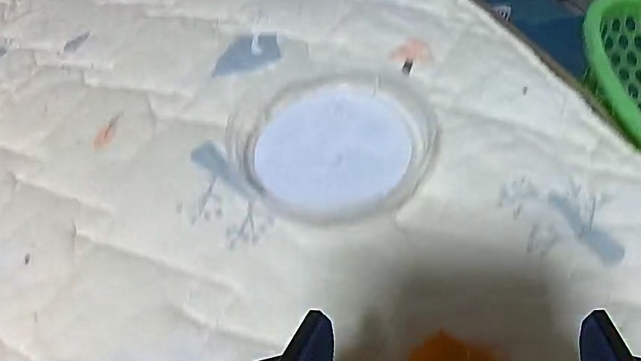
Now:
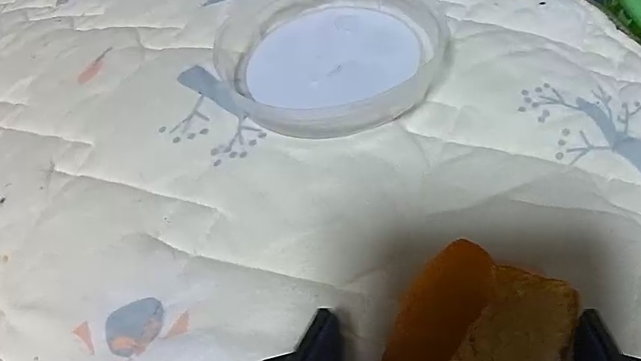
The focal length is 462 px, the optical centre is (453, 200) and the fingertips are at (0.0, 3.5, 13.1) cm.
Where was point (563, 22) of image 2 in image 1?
[542, 108]
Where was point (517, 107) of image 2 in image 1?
[496, 201]
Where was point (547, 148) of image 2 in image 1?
[520, 241]
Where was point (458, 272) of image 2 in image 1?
[438, 359]
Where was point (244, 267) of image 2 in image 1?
[260, 341]
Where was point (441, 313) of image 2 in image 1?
out of view
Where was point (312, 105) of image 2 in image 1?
[316, 196]
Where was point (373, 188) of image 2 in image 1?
[370, 276]
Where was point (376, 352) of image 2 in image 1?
out of view
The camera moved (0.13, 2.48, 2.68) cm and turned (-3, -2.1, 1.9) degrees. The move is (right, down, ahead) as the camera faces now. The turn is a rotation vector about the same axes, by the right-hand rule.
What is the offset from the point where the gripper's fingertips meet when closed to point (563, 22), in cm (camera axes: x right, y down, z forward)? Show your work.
Same point in image 1: (542, 108)
Lens distortion: too large to triangulate
Depth by eye ≈ 21.5 cm
Right of the camera ≈ 5.5 cm
Down from the camera ≈ -9.0 cm
From the fingertips = (right, down, depth) - fingertips = (5.5, -9.0, 21.5) - (0.0, 3.5, 13.1) = (5.5, -12.5, 8.4) cm
Would the fingertips close on that exact spot? no
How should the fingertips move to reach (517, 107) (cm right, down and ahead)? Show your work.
Same point in image 1: (496, 201)
Lens distortion: small
With the camera's turn undone = (496, 201) rotated by (3, 2.1, -1.9) degrees = (513, 175)
Parallax in y = 175 - 107 = 68 px
Pixels from centre = 175 - 200 = -25 px
Depth = (focal length * move down - pixels from centre * move ahead) / parallax = (462 * 2.48 - (-25) * 2.68) / 68 = (1145.76 - (-67)) / 68 = 1212.76 / 68 = 17.8 cm
Right of the camera ≈ 2.6 cm
Down from the camera ≈ -3.7 cm
From the fingertips = (right, down, depth) - fingertips = (2.6, -3.7, 17.8) - (0.0, 3.5, 13.1) = (2.6, -7.2, 4.7) cm
Would the fingertips close on that exact spot? no
